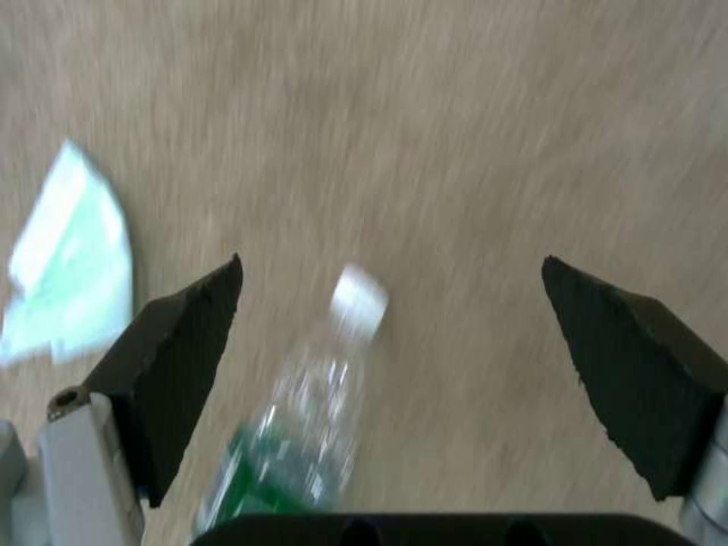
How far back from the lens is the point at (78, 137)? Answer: 0.275 m
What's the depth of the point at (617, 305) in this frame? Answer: 0.090 m
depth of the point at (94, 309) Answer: 0.259 m
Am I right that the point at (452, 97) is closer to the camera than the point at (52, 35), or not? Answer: Yes
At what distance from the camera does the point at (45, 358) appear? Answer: 0.263 m
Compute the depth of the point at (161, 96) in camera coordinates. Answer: 0.266 m
